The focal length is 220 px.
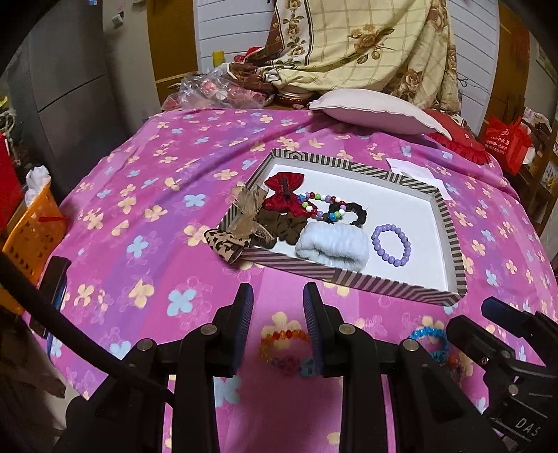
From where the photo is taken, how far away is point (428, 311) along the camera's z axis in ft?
0.692

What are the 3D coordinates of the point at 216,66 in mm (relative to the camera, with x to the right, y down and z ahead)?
(-336, -903, 854)

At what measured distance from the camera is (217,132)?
53.4cm

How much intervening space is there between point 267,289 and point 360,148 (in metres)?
0.413

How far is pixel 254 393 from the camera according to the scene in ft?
0.540

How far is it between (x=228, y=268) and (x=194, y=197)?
0.535 feet

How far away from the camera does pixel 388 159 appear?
43.3cm

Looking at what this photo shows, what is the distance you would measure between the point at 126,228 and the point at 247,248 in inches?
9.00

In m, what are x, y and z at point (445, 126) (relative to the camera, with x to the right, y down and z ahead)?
(0.617, -0.399, 0.541)

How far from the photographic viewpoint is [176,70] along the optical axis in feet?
2.954

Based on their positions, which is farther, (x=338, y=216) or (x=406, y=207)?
(x=406, y=207)

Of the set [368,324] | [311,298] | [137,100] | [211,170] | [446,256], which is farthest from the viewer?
[137,100]

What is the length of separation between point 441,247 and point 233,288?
316 millimetres

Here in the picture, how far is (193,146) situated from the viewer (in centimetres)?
48.7

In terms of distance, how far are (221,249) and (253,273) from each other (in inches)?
2.07

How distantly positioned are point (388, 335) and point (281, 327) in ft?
0.399

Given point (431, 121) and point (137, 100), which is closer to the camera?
point (431, 121)

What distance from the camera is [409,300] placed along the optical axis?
224 mm

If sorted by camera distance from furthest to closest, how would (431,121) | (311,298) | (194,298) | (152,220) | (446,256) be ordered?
(431,121) > (152,220) > (446,256) > (194,298) > (311,298)

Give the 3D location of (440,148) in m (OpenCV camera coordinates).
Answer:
(0.516, -0.272, 0.501)

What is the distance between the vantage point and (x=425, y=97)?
68.1 cm

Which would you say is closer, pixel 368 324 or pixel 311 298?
pixel 311 298

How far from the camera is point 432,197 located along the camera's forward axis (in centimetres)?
33.3
